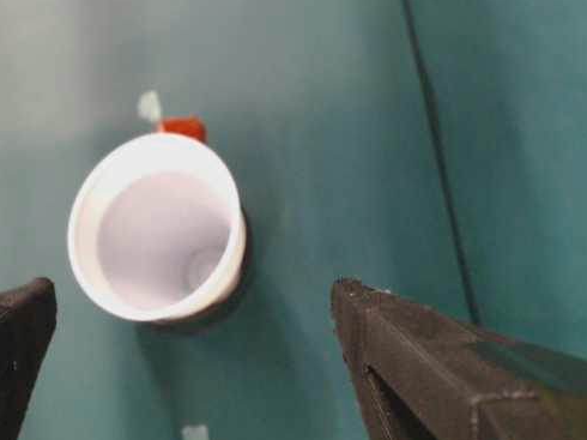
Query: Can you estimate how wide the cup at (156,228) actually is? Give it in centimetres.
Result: 7.6 cm.
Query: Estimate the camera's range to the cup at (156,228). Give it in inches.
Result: 14.4 in.
